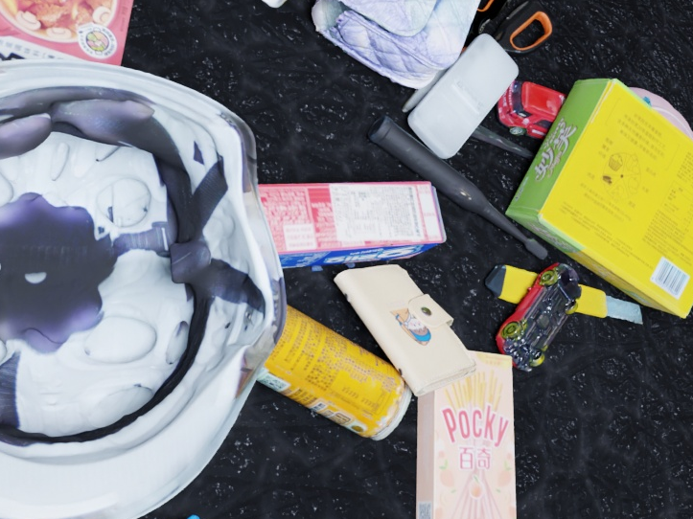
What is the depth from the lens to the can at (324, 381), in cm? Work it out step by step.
Edges: (276, 344), (405, 413)
Physical size parallel to the image plane ≈ 10.8 cm
Apparent size = √((405 − 276)² + (413 − 344)²) = 146 px
Focal length ≈ 880 px
Depth = focal length × physical size / apparent size = 880 × 10.8 / 146 = 65.1 cm
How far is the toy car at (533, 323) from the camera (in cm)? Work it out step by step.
Edges: (576, 272), (513, 363)
Physical size parallel to the image plane ≈ 10.2 cm
Apparent size = √((576 − 513)² + (363 − 272)²) = 111 px
Depth = focal length × physical size / apparent size = 880 × 10.2 / 111 = 80.9 cm
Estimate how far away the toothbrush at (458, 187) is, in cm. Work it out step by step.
Edges: (373, 125), (545, 258)
Physical size parallel to the image plane ≈ 20.1 cm
Apparent size = √((545 − 373)² + (258 − 125)²) = 217 px
Depth = focal length × physical size / apparent size = 880 × 20.1 / 217 = 81.5 cm
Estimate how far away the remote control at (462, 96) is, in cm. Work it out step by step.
Edges: (505, 50), (422, 142)
Physical size parallel to the image plane ≈ 11.7 cm
Apparent size = √((505 − 422)² + (142 − 50)²) = 124 px
Depth = focal length × physical size / apparent size = 880 × 11.7 / 124 = 83.0 cm
